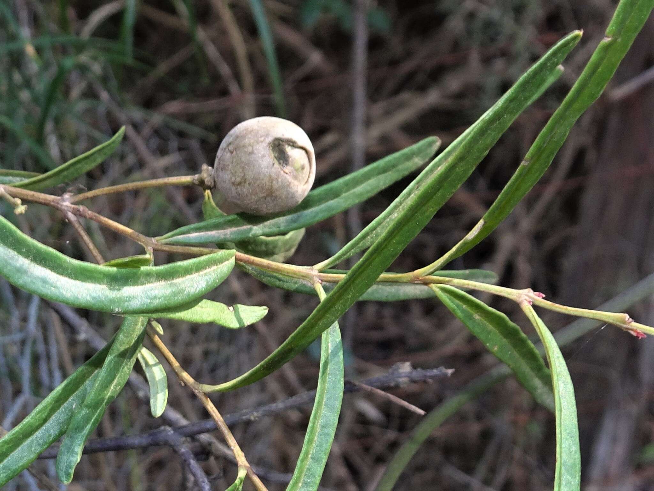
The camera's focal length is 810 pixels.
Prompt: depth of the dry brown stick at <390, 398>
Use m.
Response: 0.201 m.

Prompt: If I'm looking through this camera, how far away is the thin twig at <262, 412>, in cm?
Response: 20.3 cm.

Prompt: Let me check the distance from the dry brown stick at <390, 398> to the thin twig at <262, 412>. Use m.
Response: 0.033 m.

